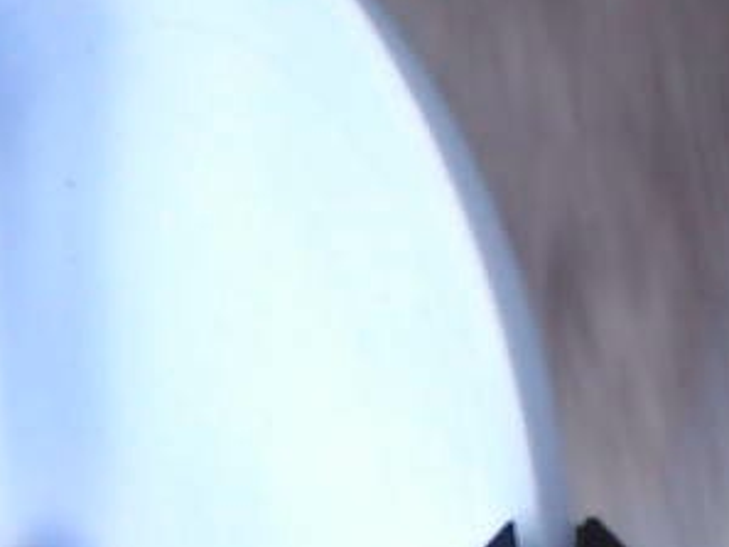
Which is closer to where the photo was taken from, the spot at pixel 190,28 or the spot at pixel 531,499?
spot at pixel 531,499
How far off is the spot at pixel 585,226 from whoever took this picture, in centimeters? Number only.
20.1
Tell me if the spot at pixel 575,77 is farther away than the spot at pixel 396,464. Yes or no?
yes
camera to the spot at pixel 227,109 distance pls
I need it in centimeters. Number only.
15.9
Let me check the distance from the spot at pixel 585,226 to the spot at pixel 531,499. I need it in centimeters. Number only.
10.9
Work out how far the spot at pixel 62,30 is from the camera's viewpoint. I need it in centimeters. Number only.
18.2
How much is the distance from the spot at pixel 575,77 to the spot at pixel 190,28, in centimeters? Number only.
7.4
